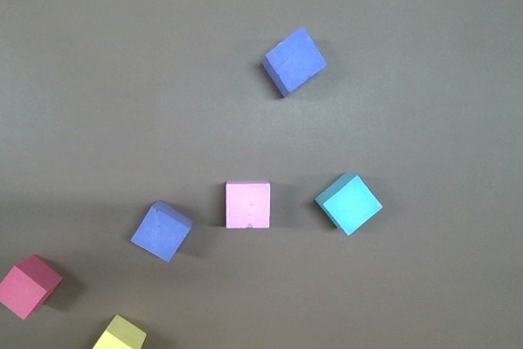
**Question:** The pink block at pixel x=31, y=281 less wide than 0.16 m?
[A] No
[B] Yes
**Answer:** B

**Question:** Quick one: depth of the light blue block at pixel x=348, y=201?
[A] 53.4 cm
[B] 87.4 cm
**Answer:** A

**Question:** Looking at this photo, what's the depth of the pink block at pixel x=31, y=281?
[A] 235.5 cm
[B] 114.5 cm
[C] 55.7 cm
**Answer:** C

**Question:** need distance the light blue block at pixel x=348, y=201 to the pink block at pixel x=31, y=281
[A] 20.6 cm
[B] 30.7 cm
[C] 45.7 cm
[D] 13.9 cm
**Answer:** C

